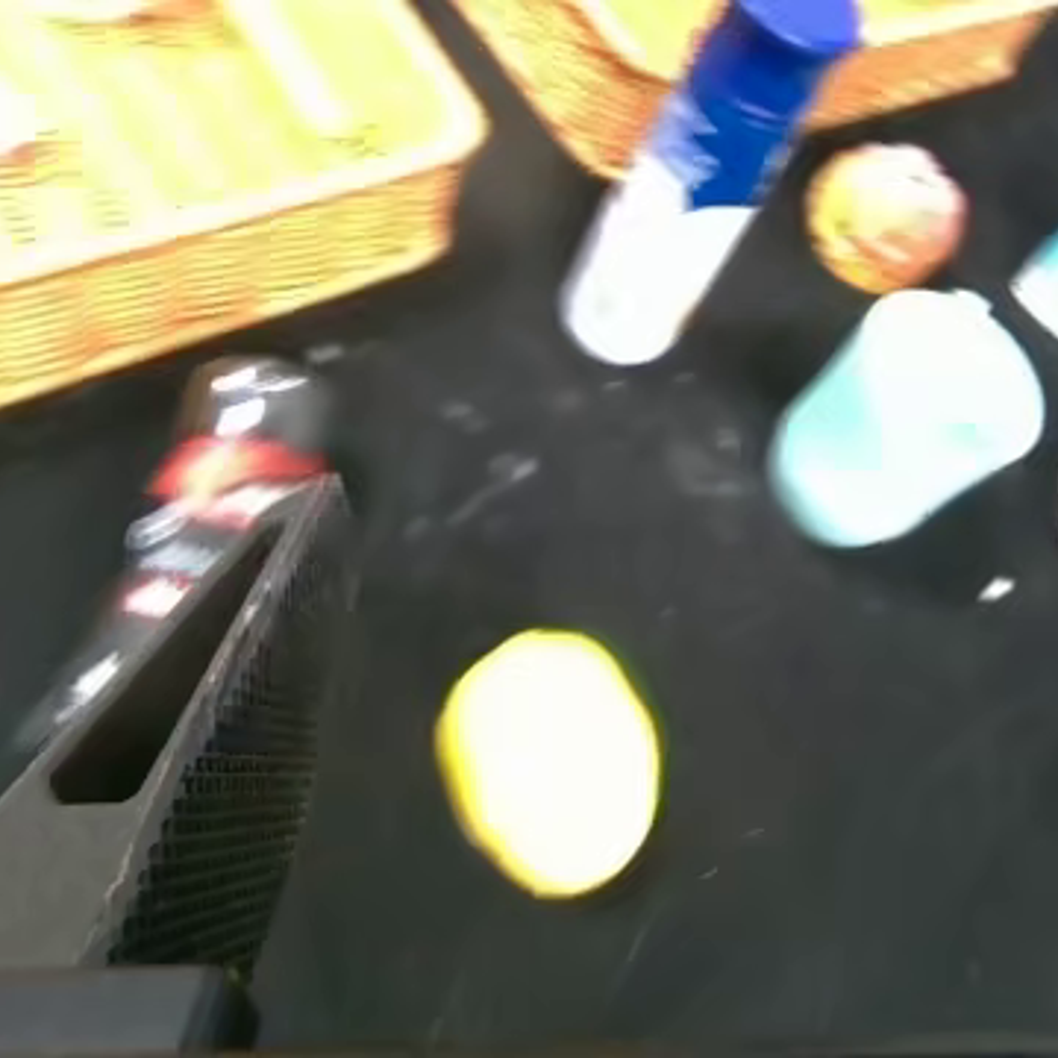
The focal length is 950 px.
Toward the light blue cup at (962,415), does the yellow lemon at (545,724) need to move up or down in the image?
up
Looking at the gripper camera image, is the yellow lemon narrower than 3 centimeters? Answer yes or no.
no
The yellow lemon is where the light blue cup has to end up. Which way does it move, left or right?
left
